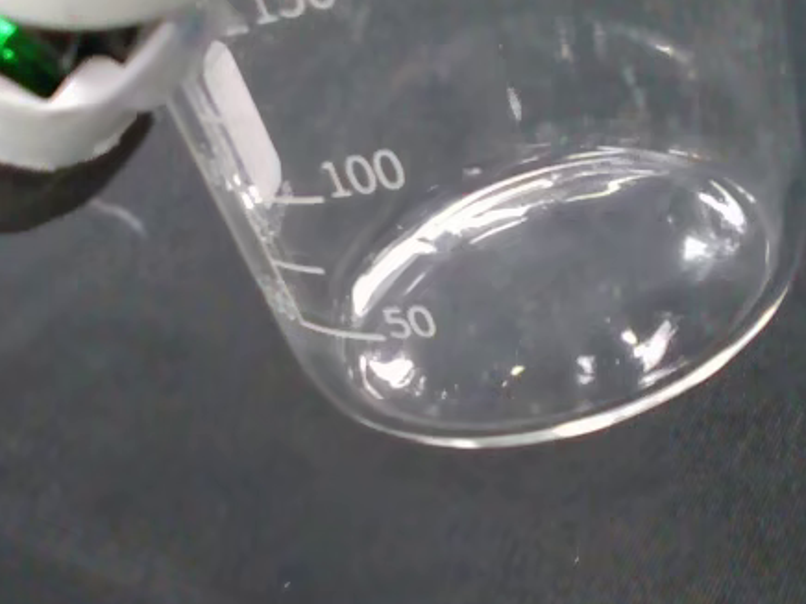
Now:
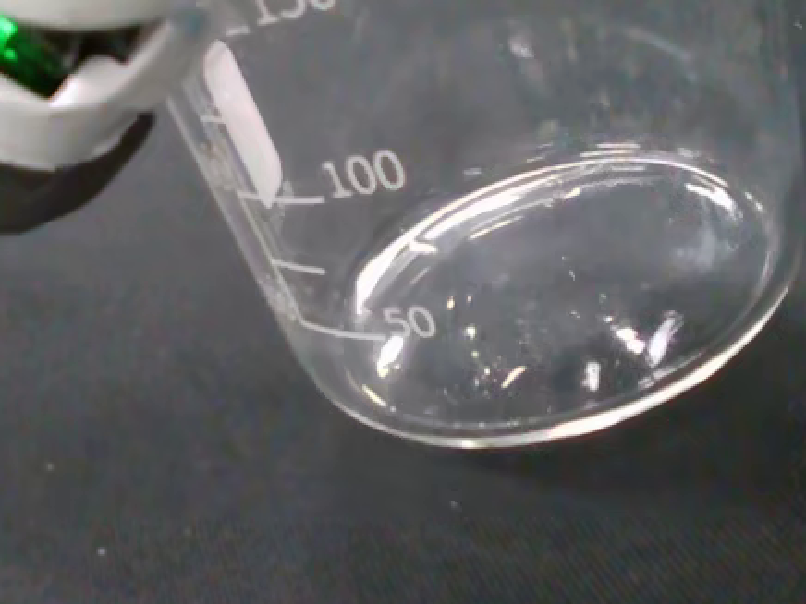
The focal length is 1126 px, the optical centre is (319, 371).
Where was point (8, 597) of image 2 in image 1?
out of view
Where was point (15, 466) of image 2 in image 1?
[182, 500]
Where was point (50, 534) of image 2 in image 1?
[227, 560]
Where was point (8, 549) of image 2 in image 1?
[192, 572]
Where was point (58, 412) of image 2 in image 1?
[209, 454]
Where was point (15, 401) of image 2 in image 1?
[168, 442]
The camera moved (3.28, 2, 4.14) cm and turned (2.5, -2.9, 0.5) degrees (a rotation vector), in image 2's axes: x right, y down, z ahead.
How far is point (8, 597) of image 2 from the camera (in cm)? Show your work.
Same point in image 1: out of view, so can't triangulate
Estimated depth ≈ 15.6 cm
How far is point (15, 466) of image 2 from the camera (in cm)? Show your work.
Same point in image 1: (182, 500)
Lens distortion: small
Without the rotation = (182, 500) rotated by (-2.5, 2.9, -0.5) degrees = (240, 550)
Parallax in x = 240 − 15 = 225 px
Pixels from centre = 240 − 319 = -79 px
Depth = (focal length × move right − pixels from centre × move ahead) / parallax = (1126 × 3.28 − (-79) × 4.14) / 225 = (3693.28 − (-327.06)) / 225 = 4020.34 / 225 = 17.9 cm
